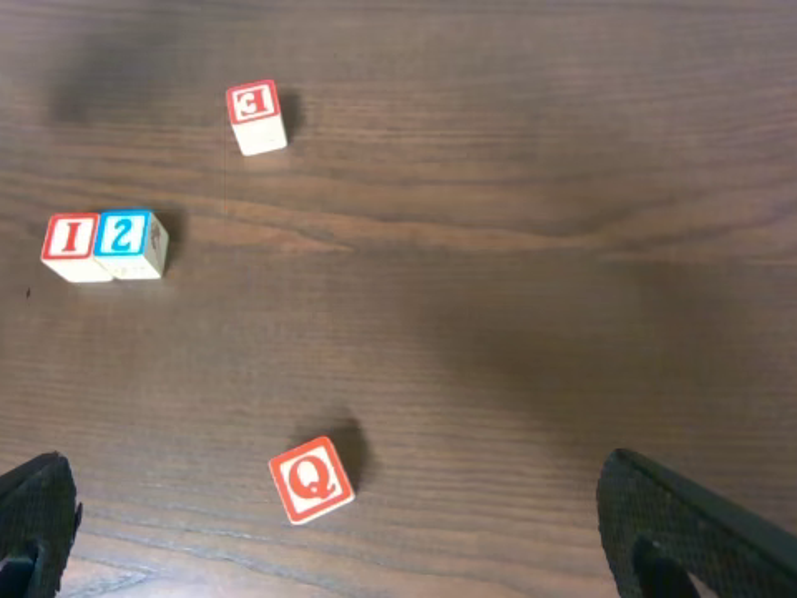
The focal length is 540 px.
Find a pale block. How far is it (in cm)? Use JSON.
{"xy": [70, 259], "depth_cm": 29.6}
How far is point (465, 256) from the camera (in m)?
0.308
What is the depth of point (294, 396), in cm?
28.7
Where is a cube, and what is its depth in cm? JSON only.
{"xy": [132, 235], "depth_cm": 29.8}
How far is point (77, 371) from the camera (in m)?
0.303
